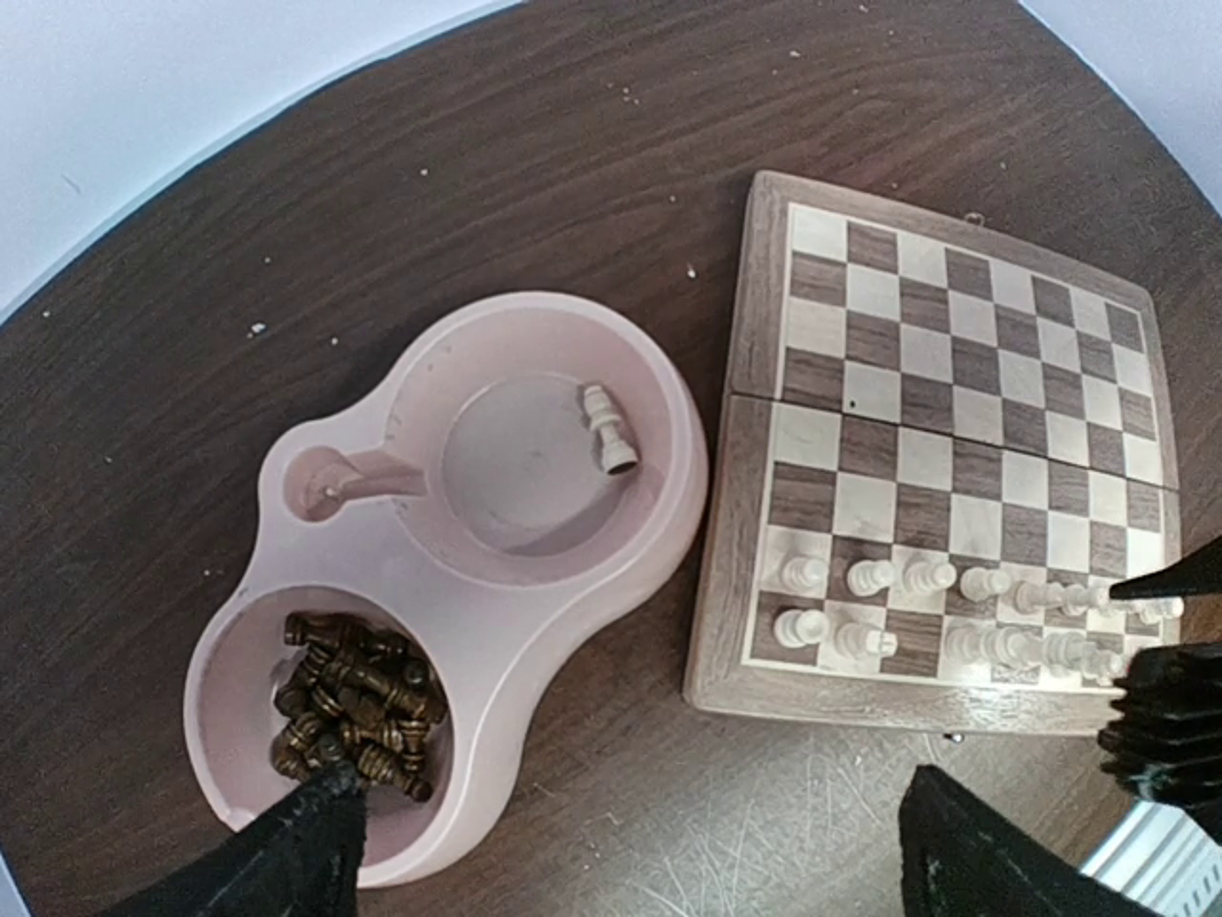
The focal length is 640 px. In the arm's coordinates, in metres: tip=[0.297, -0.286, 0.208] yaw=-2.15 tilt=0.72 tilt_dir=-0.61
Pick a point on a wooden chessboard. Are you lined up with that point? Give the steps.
Wooden chessboard: at (948, 390)
Going straight down, the gripper lands at: (620, 718)
Gap right in the image ≈ 0.164 m
Gap up in the image ≈ 0.154 m
Image right, in the arm's axes = (cos(yaw), sin(yaw)) = (cos(-2.15), sin(-2.15)) = (-0.547, -0.837)
Image up, in the arm's axes = (-sin(yaw), cos(yaw)) = (0.837, -0.547)
Move = gap right · image right + gap up · image up = 0.164 · (-0.547, -0.837) + 0.154 · (0.837, -0.547) = (0.039, -0.222) m
Target = tip + move = (0.297, -0.286) + (0.039, -0.222) = (0.336, -0.508) m
Distance to move = √(0.039² + (-0.222)²) = 0.225 m
Lined up (within 0.02 m)? 0.225 ≥ 0.02, so no
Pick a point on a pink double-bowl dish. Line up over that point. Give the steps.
Pink double-bowl dish: at (447, 511)
Going straight down, the gripper lands at: (620, 718)
Gap right in the image ≈ -0.082 m
Gap up in the image ≈ 0.092 m
Image right, in the arm's axes = (cos(yaw), sin(yaw)) = (cos(-2.15), sin(-2.15)) = (-0.547, -0.837)
Image up, in the arm's axes = (-sin(yaw), cos(yaw)) = (0.837, -0.547)
Move = gap right · image right + gap up · image up = -0.082 · (-0.547, -0.837) + 0.092 · (0.837, -0.547) = (0.122, 0.018) m
Target = tip + move = (0.297, -0.286) + (0.122, 0.018) = (0.419, -0.268) m
Distance to move = √(0.122² + 0.018²) = 0.123 m
Lined up before moving (within 0.02 m)? 0.123 ≥ 0.02, so no
